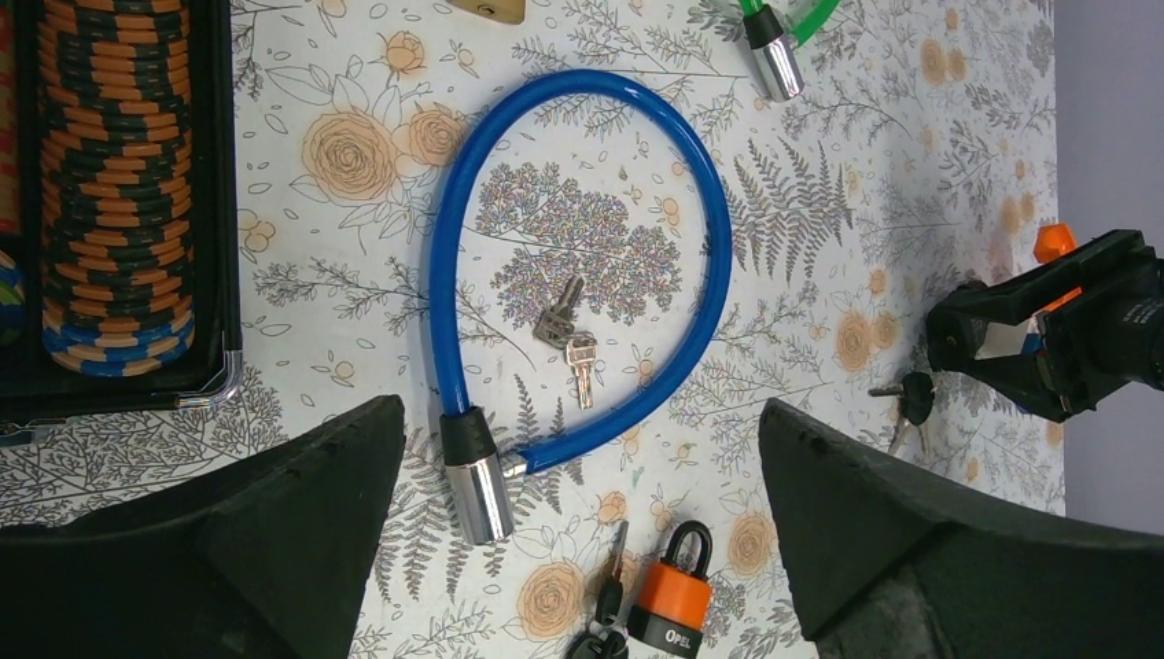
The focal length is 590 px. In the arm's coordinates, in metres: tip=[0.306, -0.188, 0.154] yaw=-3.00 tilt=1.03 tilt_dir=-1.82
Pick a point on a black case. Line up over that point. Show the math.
Black case: at (45, 394)
Spot straight below the gripper: (413, 387)
Offset right in the image ≈ -0.121 m
Offset up in the image ≈ 0.002 m
Image right, in the arm's axes = (cos(yaw), sin(yaw)) = (cos(-3.00), sin(-3.00)) = (-0.990, -0.141)
Image up, in the arm's axes = (-sin(yaw), cos(yaw)) = (0.141, -0.990)
Move = offset right · image right + offset up · image up = -0.121 · (-0.990, -0.141) + 0.002 · (0.141, -0.990) = (0.120, 0.015) m
New position = tip + move = (0.306, -0.188) + (0.120, 0.015) = (0.426, -0.173) m
Length of the move = √(0.120² + 0.015²) = 0.121 m
Lined up already (within 0.02 m)? 0.121 ≥ 0.02, so no
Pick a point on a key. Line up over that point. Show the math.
Key: at (555, 323)
Spot straight below the gripper: (413, 387)
Offset right in the image ≈ 0.072 m
Offset up in the image ≈ 0.032 m
Image right, in the arm's axes = (cos(yaw), sin(yaw)) = (cos(-3.00), sin(-3.00)) = (-0.990, -0.141)
Image up, in the arm's axes = (-sin(yaw), cos(yaw)) = (0.141, -0.990)
Move = offset right · image right + offset up · image up = 0.072 · (-0.990, -0.141) + 0.032 · (0.141, -0.990) = (-0.067, -0.042) m
New position = tip + move = (0.306, -0.188) + (-0.067, -0.042) = (0.239, -0.230) m
Length of the move = √((-0.067)² + (-0.042)²) = 0.079 m
Lined up already (within 0.02 m)? 0.079 ≥ 0.02, so no
